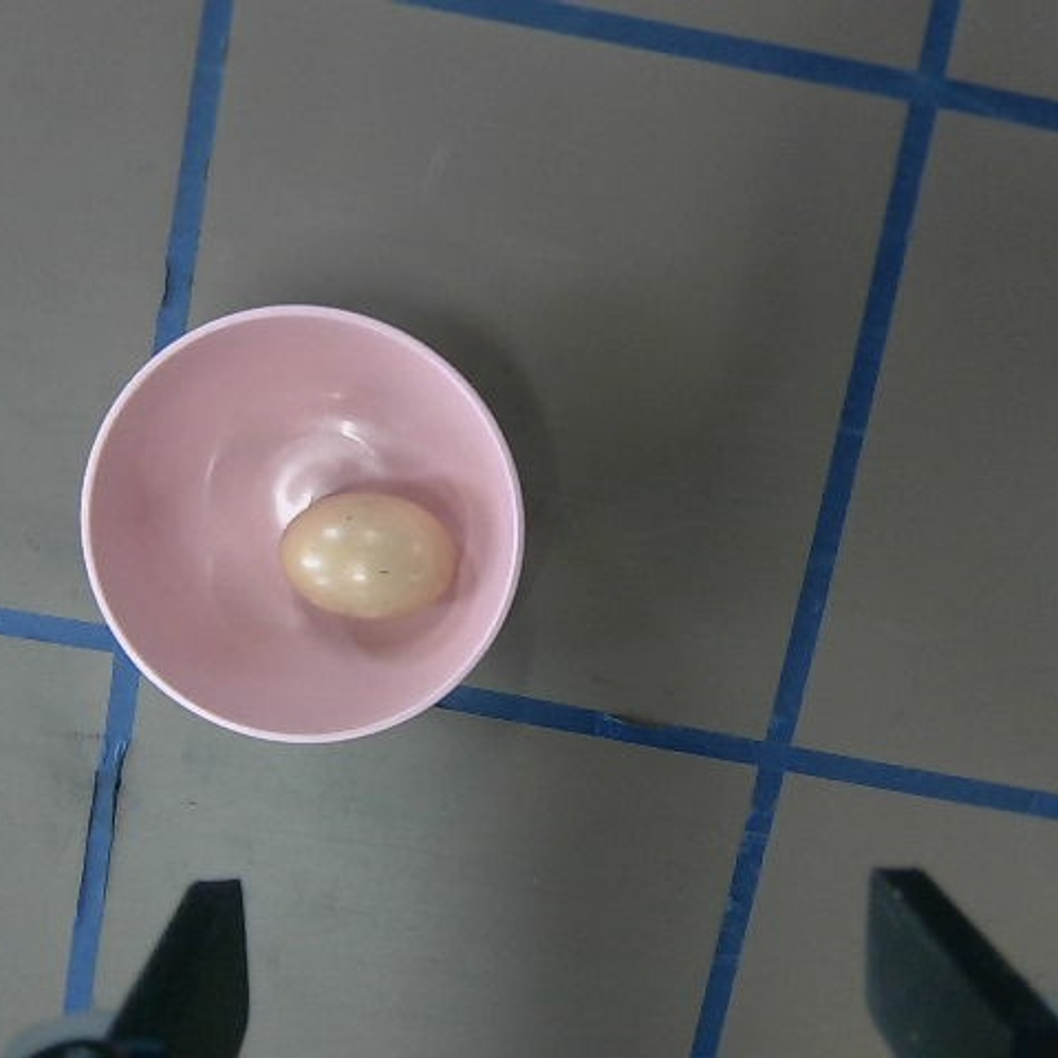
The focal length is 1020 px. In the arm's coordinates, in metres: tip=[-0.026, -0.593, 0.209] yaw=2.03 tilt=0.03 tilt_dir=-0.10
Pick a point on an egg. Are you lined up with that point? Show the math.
Egg: at (371, 556)
Where the gripper would land: (512, 613)
Offset right in the image: about -0.046 m
Offset up in the image: about 0.028 m
Image right, in the arm's axes = (cos(yaw), sin(yaw)) = (cos(2.03), sin(2.03)) = (-0.443, 0.896)
Image up, in the arm's axes = (-sin(yaw), cos(yaw)) = (-0.896, -0.443)
Move = offset right * image right + offset up * image up = -0.046 * (-0.443, 0.896) + 0.028 * (-0.896, -0.443) = (-0.005, -0.054) m
Target = tip + move = (-0.026, -0.593) + (-0.005, -0.054) = (-0.031, -0.647) m
Distance to move = sqrt((-0.005)^2 + (-0.054)^2) = 0.054 m
Lined up (within 0.02 m)? 0.054 >= 0.02, so no
